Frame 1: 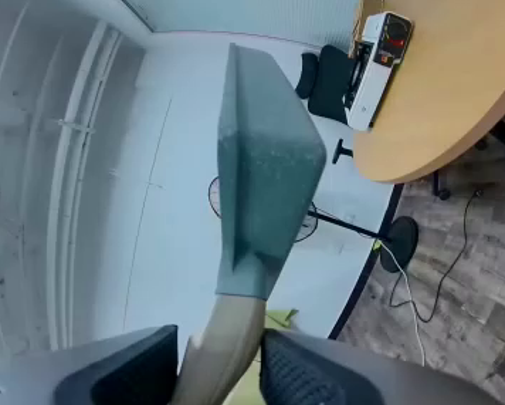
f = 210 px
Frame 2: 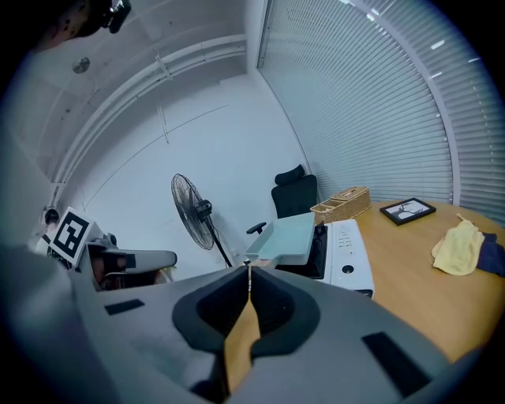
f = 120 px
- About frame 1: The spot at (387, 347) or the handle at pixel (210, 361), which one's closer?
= handle at pixel (210, 361)
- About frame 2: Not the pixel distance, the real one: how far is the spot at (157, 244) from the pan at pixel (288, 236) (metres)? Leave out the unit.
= 1.65
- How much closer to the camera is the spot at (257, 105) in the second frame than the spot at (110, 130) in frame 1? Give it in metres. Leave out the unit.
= 0.64
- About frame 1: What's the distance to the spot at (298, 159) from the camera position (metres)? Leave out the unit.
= 0.07
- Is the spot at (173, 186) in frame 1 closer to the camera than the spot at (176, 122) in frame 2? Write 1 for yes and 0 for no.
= 0
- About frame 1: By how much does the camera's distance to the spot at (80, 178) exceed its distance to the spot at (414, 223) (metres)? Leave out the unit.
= 0.29
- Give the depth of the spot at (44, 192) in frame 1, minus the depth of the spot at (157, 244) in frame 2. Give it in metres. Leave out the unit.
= 0.21
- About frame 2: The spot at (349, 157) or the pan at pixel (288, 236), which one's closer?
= pan at pixel (288, 236)
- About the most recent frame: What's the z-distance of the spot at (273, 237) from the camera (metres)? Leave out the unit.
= 0.38
